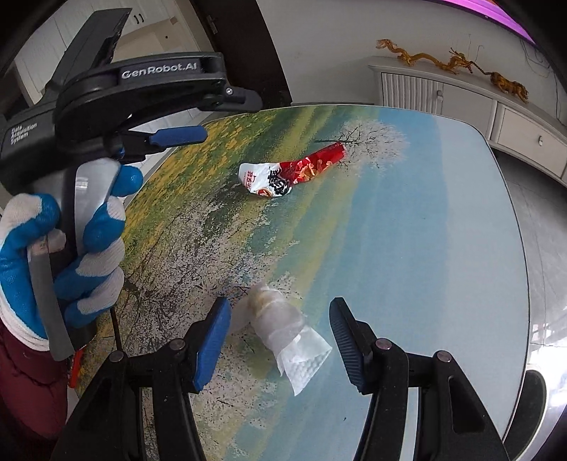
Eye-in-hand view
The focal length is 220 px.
depth reading for the spot at pixel (210, 398) (meters) = 0.13
range to the spot at pixel (353, 225) (meters) = 0.17
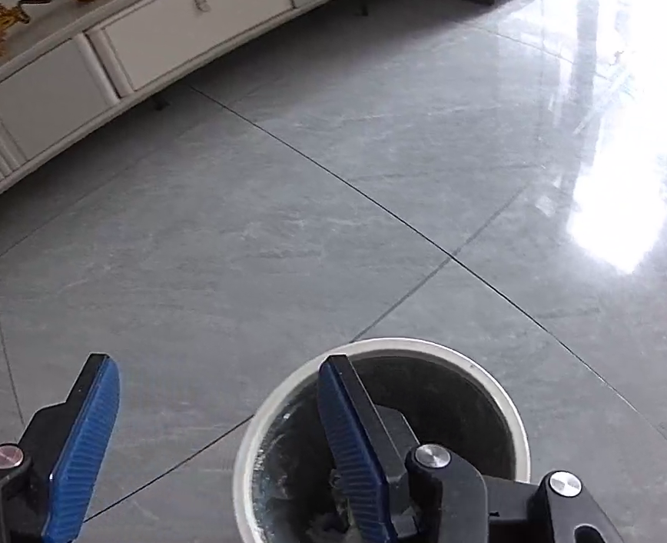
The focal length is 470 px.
depth reading for the spot at pixel (565, 333) (meters) = 0.70
range to the spot at pixel (144, 155) (meters) = 1.15
